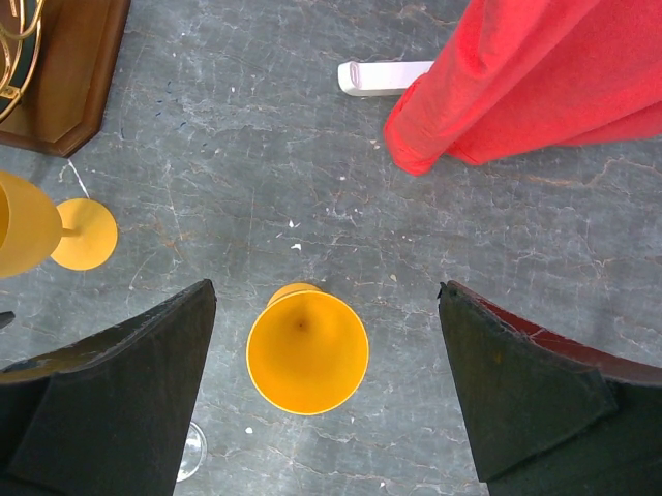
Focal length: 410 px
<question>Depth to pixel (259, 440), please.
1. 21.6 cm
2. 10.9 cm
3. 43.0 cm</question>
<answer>3</answer>
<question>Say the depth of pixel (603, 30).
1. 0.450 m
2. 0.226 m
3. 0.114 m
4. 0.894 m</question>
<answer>2</answer>
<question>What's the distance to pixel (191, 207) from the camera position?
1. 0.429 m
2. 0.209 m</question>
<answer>1</answer>
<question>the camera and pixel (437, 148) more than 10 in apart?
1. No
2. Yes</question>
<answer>2</answer>
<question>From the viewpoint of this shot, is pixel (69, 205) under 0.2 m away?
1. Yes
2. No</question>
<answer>2</answer>
